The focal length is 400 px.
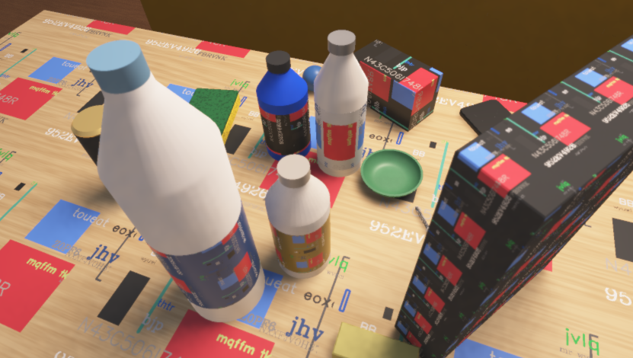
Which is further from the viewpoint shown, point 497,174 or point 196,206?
point 196,206

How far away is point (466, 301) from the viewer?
0.280 m

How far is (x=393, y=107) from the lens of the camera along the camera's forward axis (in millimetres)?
606

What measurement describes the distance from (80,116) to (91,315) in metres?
0.228

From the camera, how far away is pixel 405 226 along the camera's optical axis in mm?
509

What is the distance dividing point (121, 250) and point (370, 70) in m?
0.426

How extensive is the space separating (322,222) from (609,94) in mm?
249

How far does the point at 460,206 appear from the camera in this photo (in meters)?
0.233

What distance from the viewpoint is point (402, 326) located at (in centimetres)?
40.9

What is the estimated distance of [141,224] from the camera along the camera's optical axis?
28.9cm

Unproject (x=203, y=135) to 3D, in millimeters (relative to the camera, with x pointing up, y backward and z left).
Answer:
(30, -272, 77)

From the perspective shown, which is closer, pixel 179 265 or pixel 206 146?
pixel 206 146

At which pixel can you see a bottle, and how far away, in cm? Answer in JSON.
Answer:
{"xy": [284, 108], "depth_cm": 50.4}

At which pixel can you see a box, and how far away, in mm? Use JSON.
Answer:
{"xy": [398, 84], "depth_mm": 571}

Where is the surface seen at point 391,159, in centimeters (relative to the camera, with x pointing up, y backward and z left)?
(2.8, -57.0, -10.8)

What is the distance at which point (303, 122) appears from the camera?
1.771ft

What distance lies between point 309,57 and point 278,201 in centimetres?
81.2

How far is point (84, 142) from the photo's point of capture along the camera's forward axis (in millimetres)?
453
